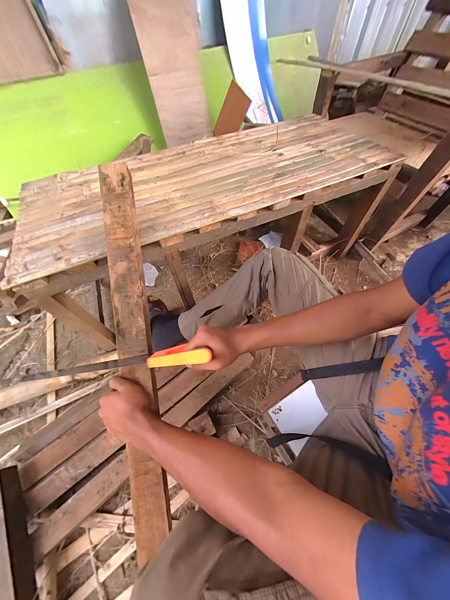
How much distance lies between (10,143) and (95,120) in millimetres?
454

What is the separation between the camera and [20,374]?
0.801 m

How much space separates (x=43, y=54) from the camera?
1.018 metres

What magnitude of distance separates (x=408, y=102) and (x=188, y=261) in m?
1.289

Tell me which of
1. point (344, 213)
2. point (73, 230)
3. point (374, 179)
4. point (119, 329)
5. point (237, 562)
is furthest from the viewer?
point (344, 213)

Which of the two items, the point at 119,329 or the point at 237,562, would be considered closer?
the point at 237,562

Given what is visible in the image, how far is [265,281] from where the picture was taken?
58.0 cm

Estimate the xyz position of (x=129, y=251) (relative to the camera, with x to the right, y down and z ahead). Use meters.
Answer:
(-0.196, -0.100, 0.427)

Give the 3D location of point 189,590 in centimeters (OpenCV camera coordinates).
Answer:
(-3.2, 25.8, 18.4)

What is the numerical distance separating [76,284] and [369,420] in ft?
2.179

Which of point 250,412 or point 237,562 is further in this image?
point 250,412

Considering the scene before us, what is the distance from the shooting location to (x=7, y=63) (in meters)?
0.998

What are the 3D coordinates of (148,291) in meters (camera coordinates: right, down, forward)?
(-0.346, -0.040, 0.946)

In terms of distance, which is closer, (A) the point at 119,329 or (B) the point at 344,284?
(A) the point at 119,329

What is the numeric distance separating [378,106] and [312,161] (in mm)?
768

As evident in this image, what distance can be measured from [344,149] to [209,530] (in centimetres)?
97.9

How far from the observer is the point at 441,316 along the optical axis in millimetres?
241

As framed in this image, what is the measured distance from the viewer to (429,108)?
37.05 inches

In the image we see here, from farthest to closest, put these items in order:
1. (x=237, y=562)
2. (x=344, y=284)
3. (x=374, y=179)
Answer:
(x=344, y=284) > (x=374, y=179) > (x=237, y=562)

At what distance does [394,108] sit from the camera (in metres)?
0.991

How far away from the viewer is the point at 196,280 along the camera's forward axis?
1003mm

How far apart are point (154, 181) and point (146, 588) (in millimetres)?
775

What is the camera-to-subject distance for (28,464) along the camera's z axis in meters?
0.568
